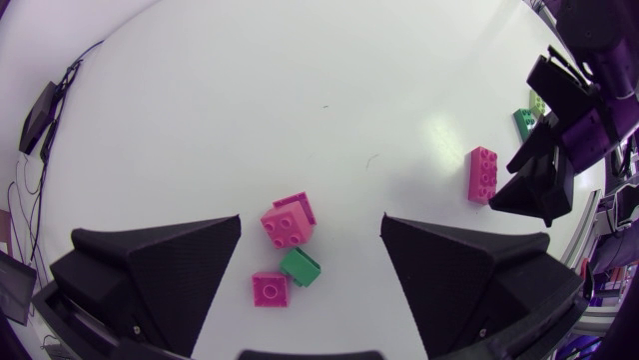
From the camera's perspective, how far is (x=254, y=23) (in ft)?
0.97

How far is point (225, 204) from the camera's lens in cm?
22.3

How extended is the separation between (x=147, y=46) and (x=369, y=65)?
1.304 ft

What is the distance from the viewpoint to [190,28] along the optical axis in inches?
12.10

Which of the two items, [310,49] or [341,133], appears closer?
[341,133]

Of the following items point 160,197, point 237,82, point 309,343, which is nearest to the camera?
point 309,343

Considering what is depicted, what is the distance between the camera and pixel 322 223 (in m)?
0.21

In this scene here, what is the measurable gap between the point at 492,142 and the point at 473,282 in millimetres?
283

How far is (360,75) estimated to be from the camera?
0.26 metres

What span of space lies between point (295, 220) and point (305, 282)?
0.06m

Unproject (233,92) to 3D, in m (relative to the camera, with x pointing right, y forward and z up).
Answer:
(-0.094, 0.261, 0.087)

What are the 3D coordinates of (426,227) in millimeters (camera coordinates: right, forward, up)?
(45, 76, -25)

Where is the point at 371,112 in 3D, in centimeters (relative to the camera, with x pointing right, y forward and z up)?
(7.1, 24.6, 5.7)

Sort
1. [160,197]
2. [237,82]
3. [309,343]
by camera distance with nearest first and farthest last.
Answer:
[309,343]
[160,197]
[237,82]

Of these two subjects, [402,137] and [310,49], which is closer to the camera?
[402,137]

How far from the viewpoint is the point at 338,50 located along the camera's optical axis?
27.4cm

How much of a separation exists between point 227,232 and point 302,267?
100 millimetres

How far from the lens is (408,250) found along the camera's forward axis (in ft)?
0.27

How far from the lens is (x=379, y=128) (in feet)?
0.79

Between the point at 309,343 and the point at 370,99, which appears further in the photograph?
the point at 370,99

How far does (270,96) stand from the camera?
0.26 meters

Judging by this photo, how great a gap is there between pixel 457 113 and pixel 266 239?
27.5cm

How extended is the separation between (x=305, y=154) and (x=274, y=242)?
0.317 ft
